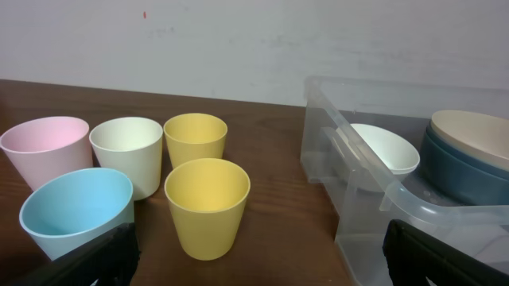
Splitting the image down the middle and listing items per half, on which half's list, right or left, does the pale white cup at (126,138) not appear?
right
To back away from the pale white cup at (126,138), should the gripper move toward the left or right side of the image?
right
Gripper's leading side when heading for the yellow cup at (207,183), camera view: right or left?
left
